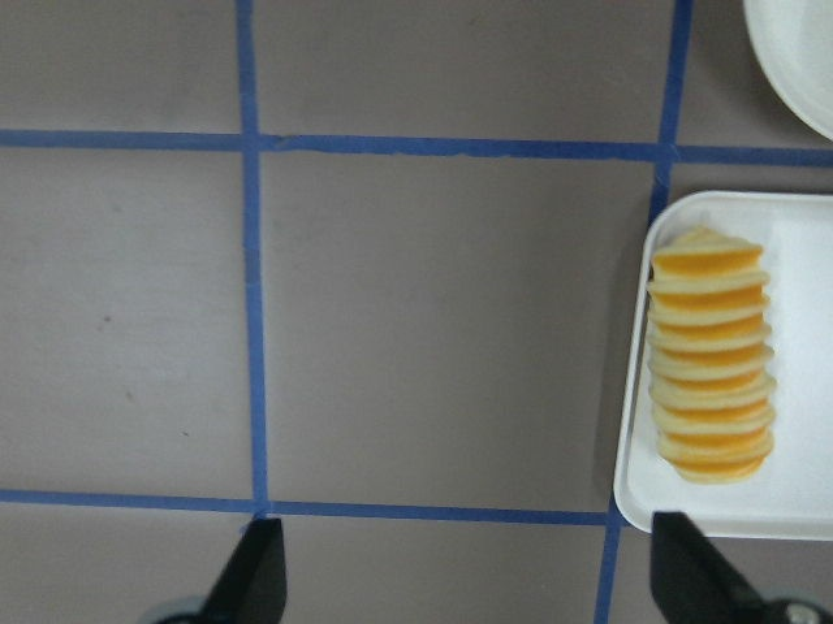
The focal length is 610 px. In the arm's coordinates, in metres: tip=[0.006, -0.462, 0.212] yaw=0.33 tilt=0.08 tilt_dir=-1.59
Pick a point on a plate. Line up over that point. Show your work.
Plate: pixel (785, 501)
Going straight down, the gripper lands at: (448, 339)
Offset right in the image ≈ 0.220 m
Offset up in the image ≈ -0.116 m
Image right, in the arm's axes = (cos(yaw), sin(yaw)) = (cos(0.33), sin(0.33)) = (0.946, 0.324)
Image up, in the arm's axes = (-sin(yaw), cos(yaw)) = (-0.324, 0.946)
Move = offset right · image right + offset up · image up = 0.220 · (0.946, 0.324) + (-0.116) · (-0.324, 0.946) = (0.246, -0.038) m
Target = tip + move = (0.006, -0.462) + (0.246, -0.038) = (0.252, -0.500) m
Distance to move = √(0.246² + (-0.038)²) = 0.249 m
Lined up before moving (within 0.02 m)? 0.249 ≥ 0.02, so no
